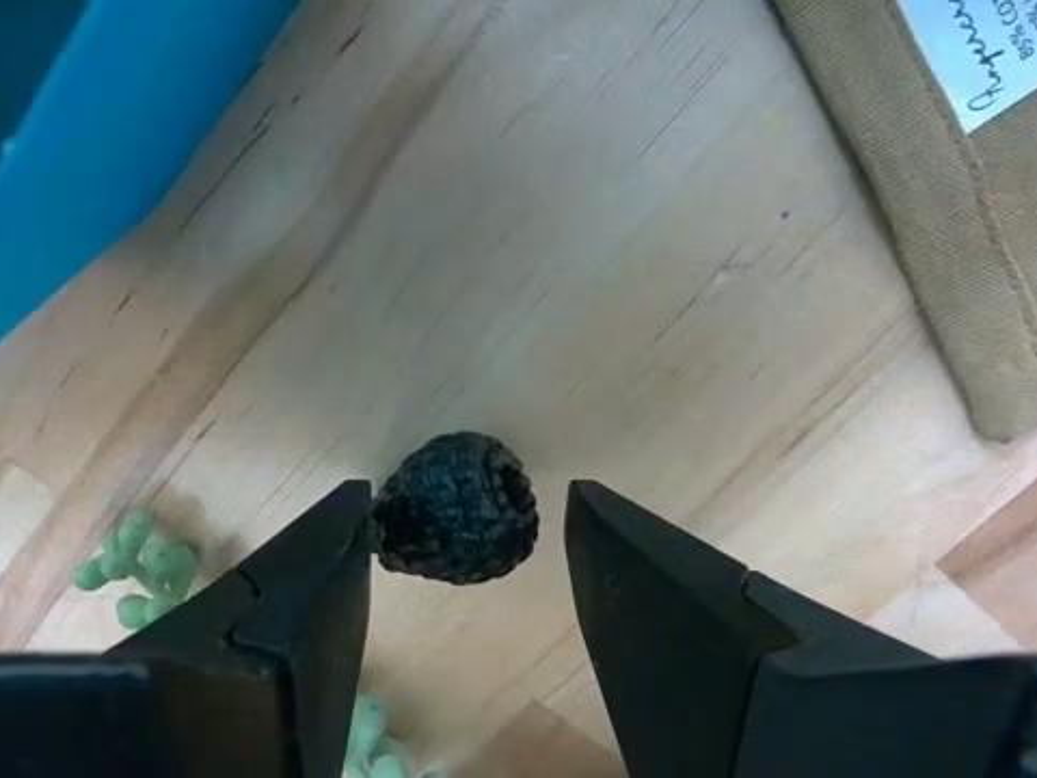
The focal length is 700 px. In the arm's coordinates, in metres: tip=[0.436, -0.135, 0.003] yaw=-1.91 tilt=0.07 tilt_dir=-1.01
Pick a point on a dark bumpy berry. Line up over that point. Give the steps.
Dark bumpy berry: at (452, 504)
Where the gripper would land: (481, 517)
Error right in the picture ≈ -0.004 m
Error up in the picture ≈ 0.004 m
Picture right, in the arm's axes = (cos(yaw), sin(yaw)) = (cos(-1.91), sin(-1.91)) = (-0.333, -0.943)
Picture up, in the arm's axes = (-sin(yaw), cos(yaw)) = (0.943, -0.333)
Move = error right * picture right + error up * picture up = -0.004 * (-0.333, -0.943) + 0.004 * (0.943, -0.333) = (0.005, 0.002) m
New position = tip + move = (0.436, -0.135) + (0.005, 0.002) = (0.441, -0.133) m
Length of the move = sqrt(0.005^2 + 0.002^2) = 0.005 m
Lined up before the move (within 0.02 m)? 0.005 < 0.02, so yes
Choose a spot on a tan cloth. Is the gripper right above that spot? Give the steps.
Tan cloth: at (990, 195)
Where the gripper would land: (481, 517)
Error right in the picture ≈ 0.079 m
Error up in the picture ≈ 0.048 m
Picture right, in the arm's axes = (cos(yaw), sin(yaw)) = (cos(-1.91), sin(-1.91)) = (-0.333, -0.943)
Picture up, in the arm's axes = (-sin(yaw), cos(yaw)) = (0.943, -0.333)
Move = error right * picture right + error up * picture up = 0.079 * (-0.333, -0.943) + 0.048 * (0.943, -0.333) = (0.019, -0.090) m
New position = tip + move = (0.436, -0.135) + (0.019, -0.090) = (0.455, -0.225) m
Length of the move = sqrt(0.019^2 + (-0.090)^2) = 0.092 m
Lined up (within 0.02 m)? 0.092 >= 0.02, so no
